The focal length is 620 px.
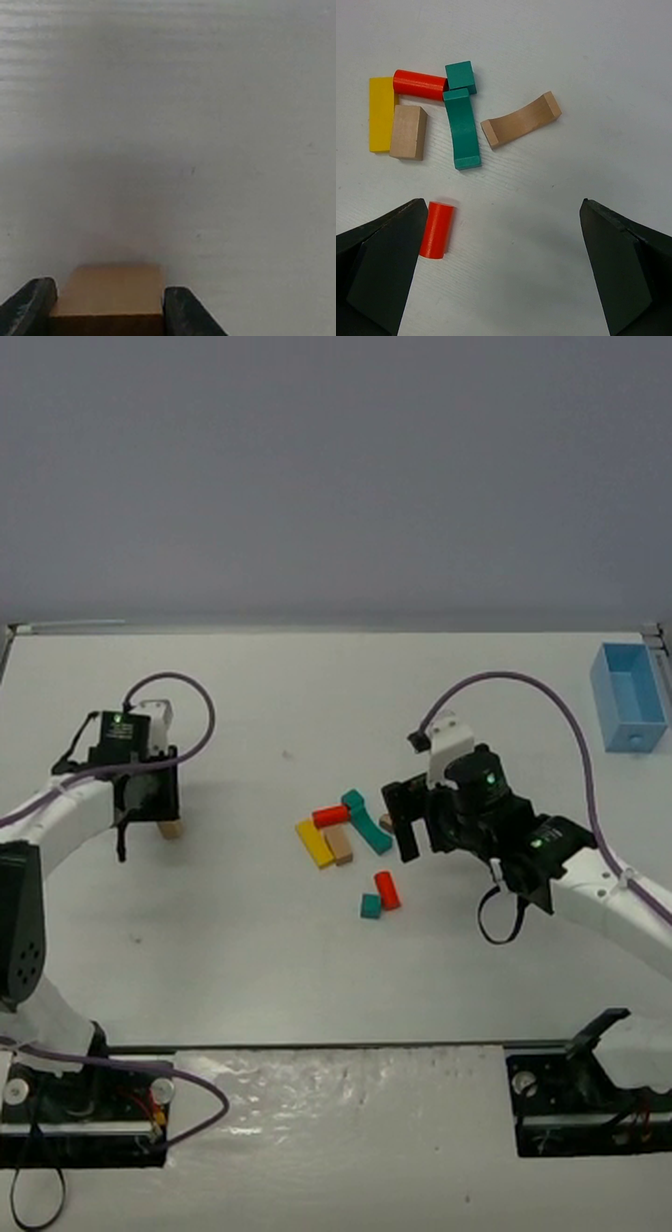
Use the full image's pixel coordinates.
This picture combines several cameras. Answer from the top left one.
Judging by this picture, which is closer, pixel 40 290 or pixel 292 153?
pixel 40 290

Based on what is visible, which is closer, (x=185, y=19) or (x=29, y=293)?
(x=29, y=293)

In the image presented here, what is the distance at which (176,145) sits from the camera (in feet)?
0.574

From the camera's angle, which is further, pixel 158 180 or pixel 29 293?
pixel 158 180

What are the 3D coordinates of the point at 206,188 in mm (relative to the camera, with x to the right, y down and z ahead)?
(11, 6, 178)

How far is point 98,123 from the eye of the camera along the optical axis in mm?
171

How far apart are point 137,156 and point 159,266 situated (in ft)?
0.106

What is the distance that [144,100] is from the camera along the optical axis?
17.2cm

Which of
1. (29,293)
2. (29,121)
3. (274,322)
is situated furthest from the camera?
(274,322)

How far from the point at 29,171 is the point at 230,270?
65 mm

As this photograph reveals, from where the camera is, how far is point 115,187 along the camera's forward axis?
175 mm

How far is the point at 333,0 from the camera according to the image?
0.174 m

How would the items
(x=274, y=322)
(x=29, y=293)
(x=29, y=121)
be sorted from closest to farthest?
(x=29, y=293), (x=29, y=121), (x=274, y=322)

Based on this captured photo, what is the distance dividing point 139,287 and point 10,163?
0.168ft

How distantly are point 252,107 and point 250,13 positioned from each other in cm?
2.5

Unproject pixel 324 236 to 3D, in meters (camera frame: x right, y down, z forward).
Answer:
(0.046, 0.021, 0.186)

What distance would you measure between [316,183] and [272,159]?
0.015 m

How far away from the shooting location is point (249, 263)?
184 millimetres

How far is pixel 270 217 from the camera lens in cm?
18.2

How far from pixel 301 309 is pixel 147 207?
0.058 m

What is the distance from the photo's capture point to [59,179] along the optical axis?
17.2 cm

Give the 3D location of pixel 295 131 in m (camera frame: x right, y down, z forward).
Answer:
(0.036, -0.010, 0.179)

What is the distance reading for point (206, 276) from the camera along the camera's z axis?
18.3cm
